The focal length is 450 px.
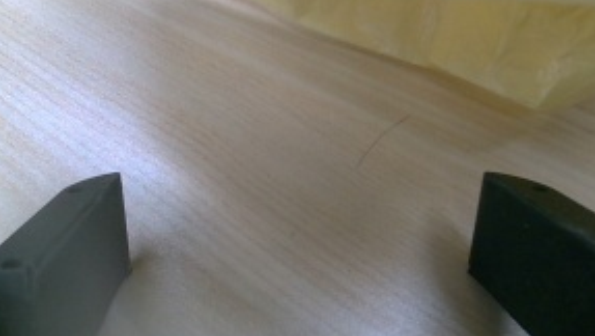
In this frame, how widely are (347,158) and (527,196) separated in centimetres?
4.7

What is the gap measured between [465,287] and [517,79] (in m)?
0.060

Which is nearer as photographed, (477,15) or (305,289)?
(305,289)

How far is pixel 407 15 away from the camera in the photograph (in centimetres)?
13.3

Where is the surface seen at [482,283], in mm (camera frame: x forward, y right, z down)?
(101, 40, 25)

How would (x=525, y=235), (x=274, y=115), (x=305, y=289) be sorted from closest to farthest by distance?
(x=525, y=235) < (x=305, y=289) < (x=274, y=115)

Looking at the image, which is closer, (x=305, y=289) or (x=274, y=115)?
(x=305, y=289)

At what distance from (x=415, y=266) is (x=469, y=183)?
1.08 inches

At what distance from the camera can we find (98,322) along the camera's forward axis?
0.254 ft

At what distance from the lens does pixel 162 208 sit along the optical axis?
10.8 cm

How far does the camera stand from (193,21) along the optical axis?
139mm

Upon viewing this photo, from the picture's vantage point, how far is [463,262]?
107 mm

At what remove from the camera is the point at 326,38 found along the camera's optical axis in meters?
0.139

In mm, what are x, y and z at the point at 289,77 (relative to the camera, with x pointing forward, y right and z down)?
(130, -3, -26)

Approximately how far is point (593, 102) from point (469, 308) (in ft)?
0.240

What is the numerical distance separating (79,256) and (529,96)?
11.8 cm

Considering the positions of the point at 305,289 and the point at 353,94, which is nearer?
the point at 305,289

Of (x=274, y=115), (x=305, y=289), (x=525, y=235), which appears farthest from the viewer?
(x=274, y=115)

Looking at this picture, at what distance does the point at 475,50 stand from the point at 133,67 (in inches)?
3.82

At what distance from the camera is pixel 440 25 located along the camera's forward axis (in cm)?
13.0

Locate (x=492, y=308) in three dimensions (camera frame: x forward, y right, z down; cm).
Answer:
(10.2, 4.2, 3.1)

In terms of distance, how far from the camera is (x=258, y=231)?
0.351 feet

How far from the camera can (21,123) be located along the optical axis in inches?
4.60
